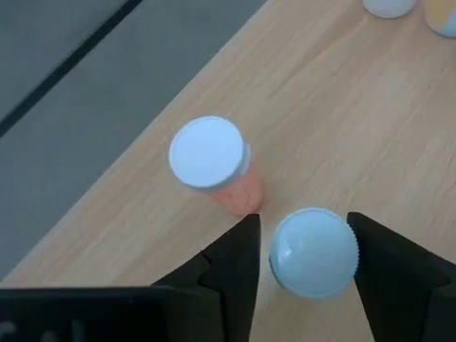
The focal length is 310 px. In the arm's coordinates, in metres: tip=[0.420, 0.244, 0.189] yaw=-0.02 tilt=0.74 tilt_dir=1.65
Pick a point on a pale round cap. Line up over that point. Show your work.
Pale round cap: at (314, 245)
Spot straight below the gripper: (303, 228)
Offset right in the image ≈ 0.003 m
Offset up in the image ≈ -0.010 m
Image right, in the arm's axes = (cos(yaw), sin(yaw)) = (cos(-0.02), sin(-0.02)) = (1.000, -0.020)
Image up, in the arm's axes = (-sin(yaw), cos(yaw)) = (0.020, 1.000)
Move = offset right × image right + offset up × image up = 0.003 × (1.000, -0.020) + (-0.010) × (0.020, 1.000) = (0.003, -0.010) m
Target = tip + move = (0.420, 0.244) + (0.003, -0.010) = (0.423, 0.234) m
Length of the move = √(0.003² + (-0.010)²) = 0.010 m
Lined up already (within 0.02 m)? 0.010 < 0.02, so yes
